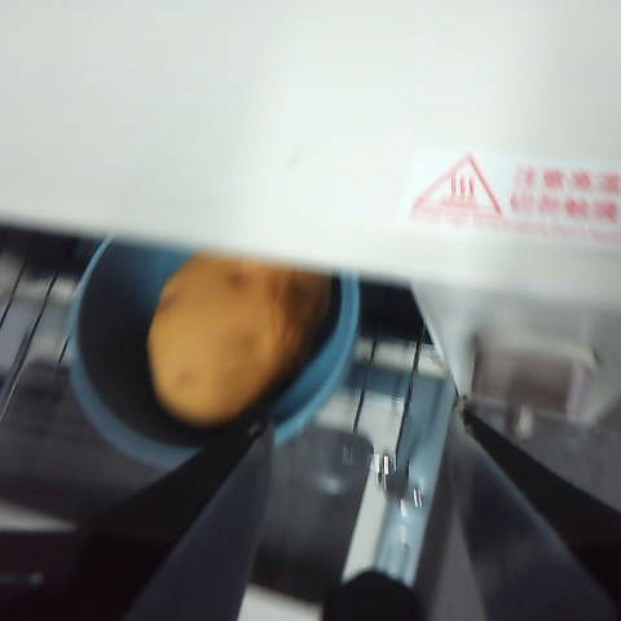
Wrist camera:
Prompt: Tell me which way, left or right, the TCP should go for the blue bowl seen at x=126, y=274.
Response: Left, no doubt.

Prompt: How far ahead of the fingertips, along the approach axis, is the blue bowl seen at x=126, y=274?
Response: Around 5.9in forward.

